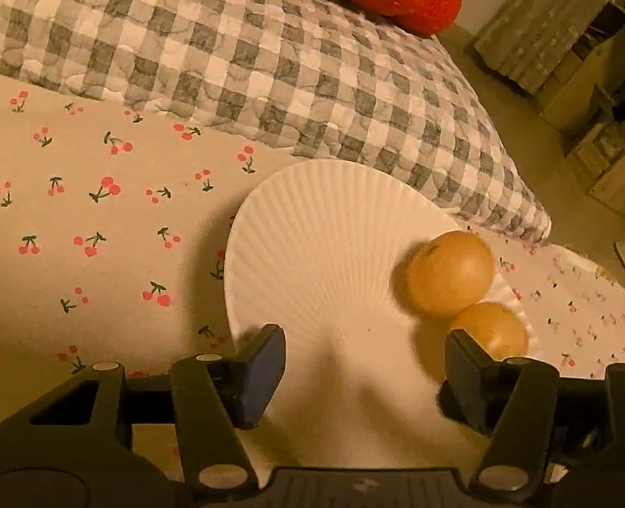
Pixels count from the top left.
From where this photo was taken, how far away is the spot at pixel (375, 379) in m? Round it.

0.24 m

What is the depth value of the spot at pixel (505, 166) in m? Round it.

0.39 m

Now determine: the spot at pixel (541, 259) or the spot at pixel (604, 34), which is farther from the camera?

the spot at pixel (604, 34)

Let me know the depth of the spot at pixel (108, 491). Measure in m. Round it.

0.06 m

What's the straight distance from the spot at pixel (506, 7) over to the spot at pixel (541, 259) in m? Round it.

2.09 m

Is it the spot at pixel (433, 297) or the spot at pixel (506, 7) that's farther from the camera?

the spot at pixel (506, 7)

